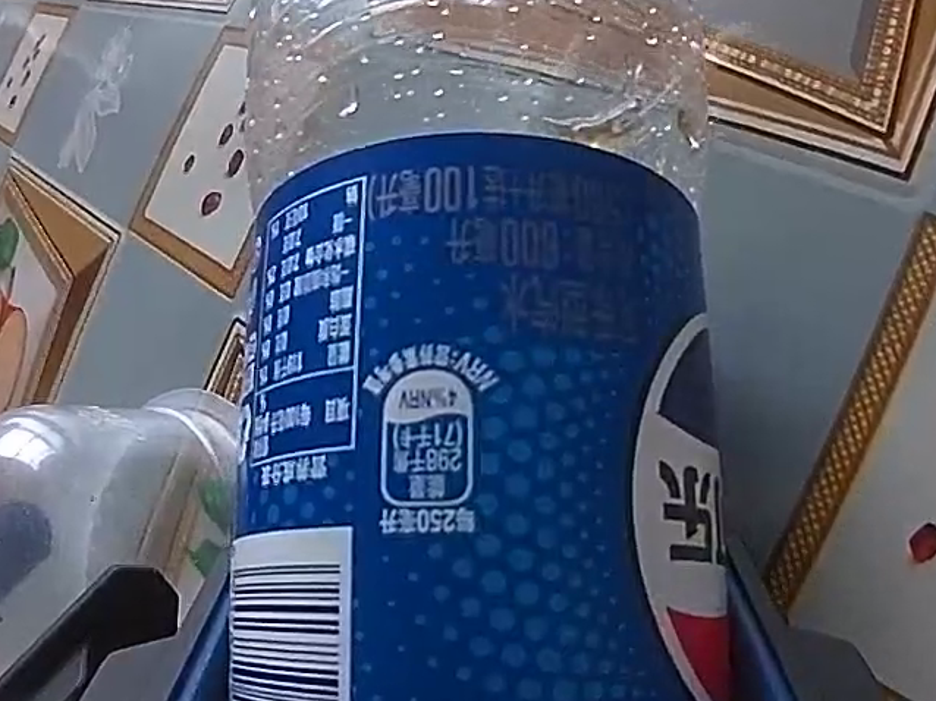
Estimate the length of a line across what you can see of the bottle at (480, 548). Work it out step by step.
Actual size ≈ 5.3 cm
Edges: (233, 555), (719, 542)
Apparent size = sqrt((719 - 233)^2 + (555 - 542)^2) = 486 px
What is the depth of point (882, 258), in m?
0.122
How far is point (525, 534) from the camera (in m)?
0.084
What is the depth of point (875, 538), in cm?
11.3
